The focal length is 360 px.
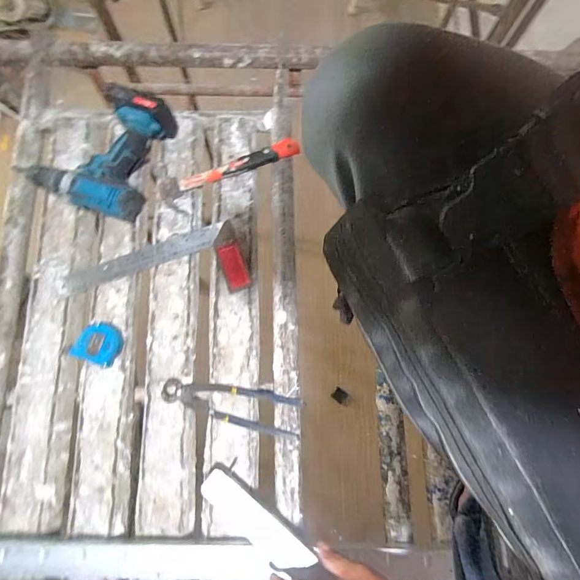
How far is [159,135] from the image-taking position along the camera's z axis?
635 mm

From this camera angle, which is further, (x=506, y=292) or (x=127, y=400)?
(x=127, y=400)

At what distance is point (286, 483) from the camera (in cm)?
53.7

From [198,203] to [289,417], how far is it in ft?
1.291

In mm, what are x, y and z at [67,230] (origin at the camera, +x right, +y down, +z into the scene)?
(-380, -101, 622)

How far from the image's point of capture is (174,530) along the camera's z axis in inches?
20.54

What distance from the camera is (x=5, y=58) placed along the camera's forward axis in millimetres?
699

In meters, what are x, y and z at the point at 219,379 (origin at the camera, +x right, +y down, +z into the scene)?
(-0.110, 0.140, 0.571)

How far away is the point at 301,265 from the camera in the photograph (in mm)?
2220

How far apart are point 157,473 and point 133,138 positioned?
529mm

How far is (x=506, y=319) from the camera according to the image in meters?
0.172

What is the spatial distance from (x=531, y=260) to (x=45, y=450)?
2.131 feet

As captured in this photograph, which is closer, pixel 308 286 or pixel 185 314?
pixel 185 314

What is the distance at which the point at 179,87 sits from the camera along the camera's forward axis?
2.633 feet

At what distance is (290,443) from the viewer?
554 millimetres

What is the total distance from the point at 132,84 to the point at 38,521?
0.819 metres

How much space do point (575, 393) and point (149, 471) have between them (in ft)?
1.784

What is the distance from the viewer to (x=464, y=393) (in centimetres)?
16.5

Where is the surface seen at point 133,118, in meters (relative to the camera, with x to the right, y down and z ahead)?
(-0.257, -0.281, 0.598)

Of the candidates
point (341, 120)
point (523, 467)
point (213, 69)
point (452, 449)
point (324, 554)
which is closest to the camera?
point (523, 467)

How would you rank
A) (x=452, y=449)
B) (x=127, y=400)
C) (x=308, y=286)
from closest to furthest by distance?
(x=452, y=449) → (x=127, y=400) → (x=308, y=286)

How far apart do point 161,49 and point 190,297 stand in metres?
0.502

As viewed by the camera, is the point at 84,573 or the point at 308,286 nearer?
the point at 84,573
